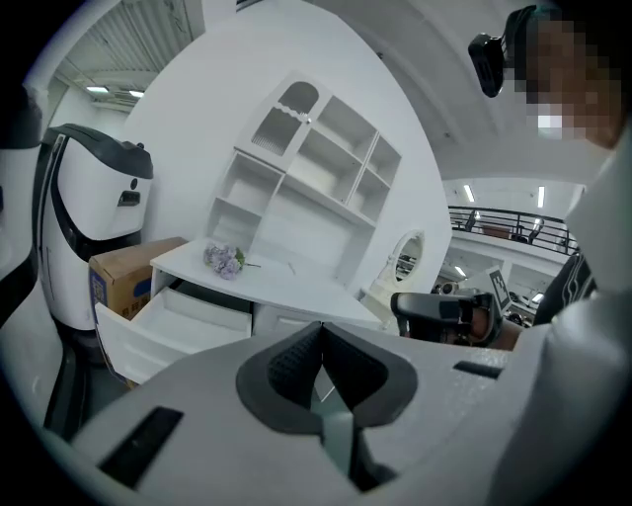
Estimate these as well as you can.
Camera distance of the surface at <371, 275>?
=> Its depth is about 1456 millimetres.
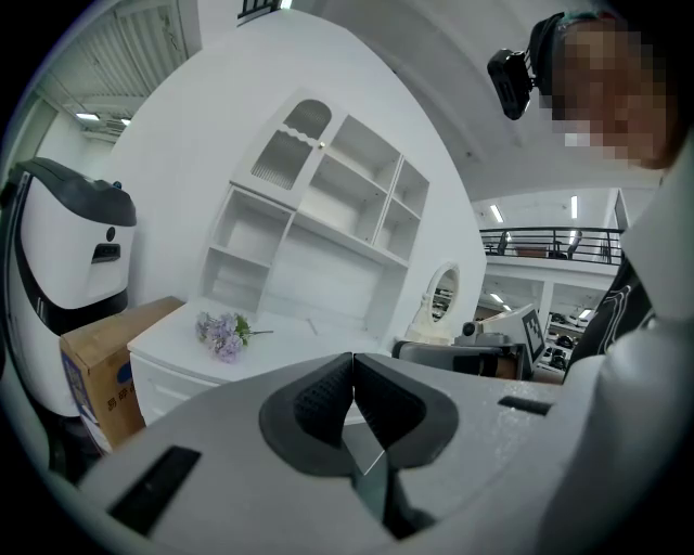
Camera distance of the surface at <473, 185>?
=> Its depth is about 3805 millimetres.
